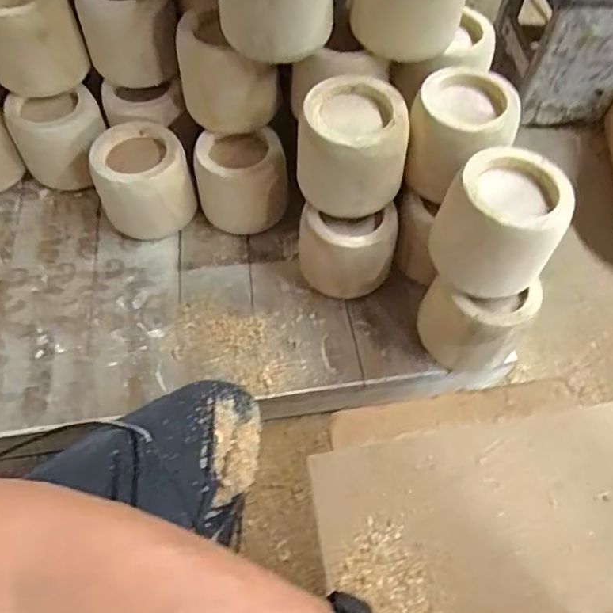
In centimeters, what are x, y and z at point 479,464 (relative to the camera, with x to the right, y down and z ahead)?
(16.0, 14.5, 48.2)

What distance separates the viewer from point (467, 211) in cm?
55.6

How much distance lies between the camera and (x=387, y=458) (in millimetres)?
487

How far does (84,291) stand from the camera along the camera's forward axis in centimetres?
80.1

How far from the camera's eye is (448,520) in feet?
1.51

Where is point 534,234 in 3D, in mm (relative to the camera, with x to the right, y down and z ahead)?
(232, -74, 517)

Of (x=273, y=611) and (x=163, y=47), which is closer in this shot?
(x=273, y=611)

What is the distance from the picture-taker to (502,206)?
0.55 metres

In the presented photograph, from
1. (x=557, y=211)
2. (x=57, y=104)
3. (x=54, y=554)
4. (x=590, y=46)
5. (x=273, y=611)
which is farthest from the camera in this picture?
(x=590, y=46)

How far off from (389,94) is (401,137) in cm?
8.1

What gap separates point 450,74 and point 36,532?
63.2 cm

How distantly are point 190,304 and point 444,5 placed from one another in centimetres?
51.5

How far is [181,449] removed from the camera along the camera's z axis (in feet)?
1.69

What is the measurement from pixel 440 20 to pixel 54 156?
2.058 feet

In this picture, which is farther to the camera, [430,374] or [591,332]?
[591,332]

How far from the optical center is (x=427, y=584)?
433 millimetres

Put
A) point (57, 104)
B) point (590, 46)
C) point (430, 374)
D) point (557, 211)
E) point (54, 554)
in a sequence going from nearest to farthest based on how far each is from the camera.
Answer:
1. point (54, 554)
2. point (557, 211)
3. point (430, 374)
4. point (57, 104)
5. point (590, 46)

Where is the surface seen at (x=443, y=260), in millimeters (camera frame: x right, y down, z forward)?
(166, -56, 624)

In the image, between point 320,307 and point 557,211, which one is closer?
point 557,211

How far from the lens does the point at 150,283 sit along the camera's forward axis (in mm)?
807

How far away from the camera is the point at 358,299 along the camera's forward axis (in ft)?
2.57

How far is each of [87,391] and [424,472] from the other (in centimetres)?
46.9

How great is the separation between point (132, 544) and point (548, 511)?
0.37 metres
